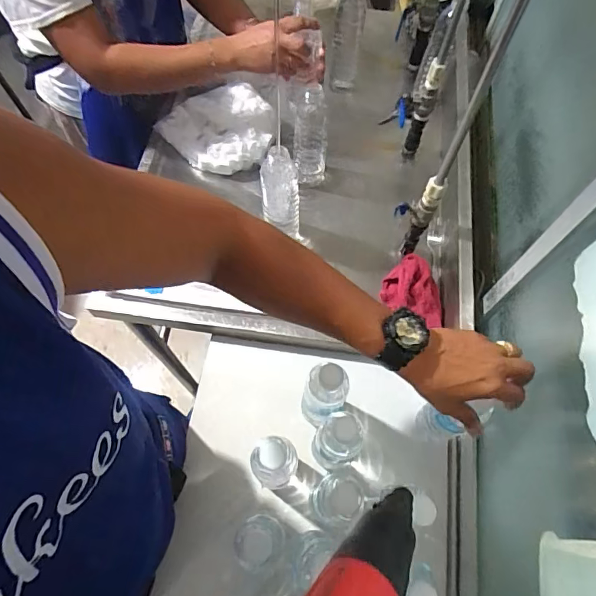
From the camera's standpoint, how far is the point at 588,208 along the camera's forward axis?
1.474 feet

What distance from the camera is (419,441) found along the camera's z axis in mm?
701

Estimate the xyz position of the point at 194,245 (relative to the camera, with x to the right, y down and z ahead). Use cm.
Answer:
(-9.0, -4.6, 38.6)

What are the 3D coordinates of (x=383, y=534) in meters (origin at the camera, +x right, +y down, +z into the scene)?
(0.071, 0.199, 0.373)

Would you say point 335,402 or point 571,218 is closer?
point 571,218

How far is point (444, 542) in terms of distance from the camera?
0.67 metres

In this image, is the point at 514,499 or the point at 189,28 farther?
the point at 189,28

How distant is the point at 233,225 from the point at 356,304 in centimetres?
14.8

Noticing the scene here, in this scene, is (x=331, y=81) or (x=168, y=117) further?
(x=331, y=81)

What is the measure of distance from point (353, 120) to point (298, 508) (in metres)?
0.75

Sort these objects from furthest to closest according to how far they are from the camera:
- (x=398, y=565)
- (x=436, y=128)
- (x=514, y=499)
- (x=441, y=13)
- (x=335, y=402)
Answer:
(x=436, y=128) > (x=441, y=13) > (x=514, y=499) > (x=335, y=402) > (x=398, y=565)

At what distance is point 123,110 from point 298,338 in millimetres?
610

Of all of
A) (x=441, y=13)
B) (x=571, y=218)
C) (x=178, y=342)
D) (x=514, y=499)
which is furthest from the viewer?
(x=178, y=342)

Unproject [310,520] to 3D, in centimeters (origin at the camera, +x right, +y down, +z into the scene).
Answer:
(1.9, 32.7, 65.5)

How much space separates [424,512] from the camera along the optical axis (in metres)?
0.49

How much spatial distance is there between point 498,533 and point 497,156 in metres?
0.63

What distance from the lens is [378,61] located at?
3.393 feet

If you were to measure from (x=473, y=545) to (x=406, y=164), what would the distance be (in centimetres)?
69.4

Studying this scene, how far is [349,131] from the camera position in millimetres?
931

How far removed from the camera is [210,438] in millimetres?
702

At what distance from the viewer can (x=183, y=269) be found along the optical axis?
0.39m

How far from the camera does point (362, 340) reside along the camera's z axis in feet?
1.52

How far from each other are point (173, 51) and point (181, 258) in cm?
50.1
